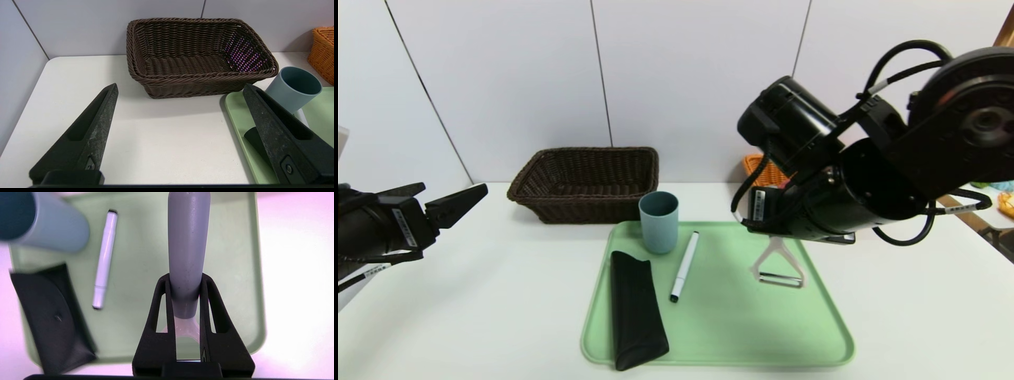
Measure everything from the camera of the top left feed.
**The spot at pixel [149, 83] and the dark brown basket at [198, 55]: which one is nearer to the camera?
1) the dark brown basket at [198, 55] 2) the spot at pixel [149, 83]**
2

**In this image, which is closer: the spot at pixel [254, 131] or the spot at pixel [67, 141]?
1) the spot at pixel [67, 141] 2) the spot at pixel [254, 131]**
1

**depth check: the spot at pixel [40, 128] vs the spot at pixel [262, 27], which is farther
1) the spot at pixel [262, 27] 2) the spot at pixel [40, 128]**
1

**how far away is the spot at pixel [264, 24] from the camera in this shot
1) 0.452 m 2) 1.732 m 3) 0.885 m**
1

